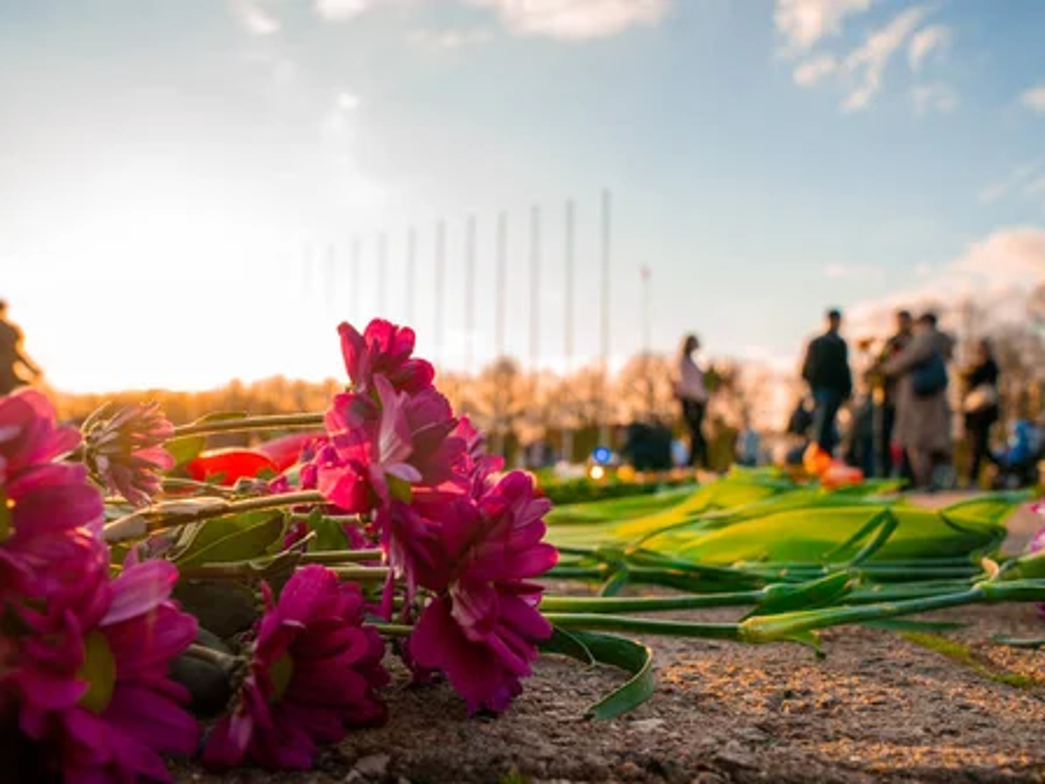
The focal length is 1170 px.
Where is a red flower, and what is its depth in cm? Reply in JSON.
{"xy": [304, 677], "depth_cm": 34.7}
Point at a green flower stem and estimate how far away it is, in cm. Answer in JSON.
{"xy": [850, 617], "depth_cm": 47.0}
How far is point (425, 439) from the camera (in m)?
0.327
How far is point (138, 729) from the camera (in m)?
0.308
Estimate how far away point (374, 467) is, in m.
0.315
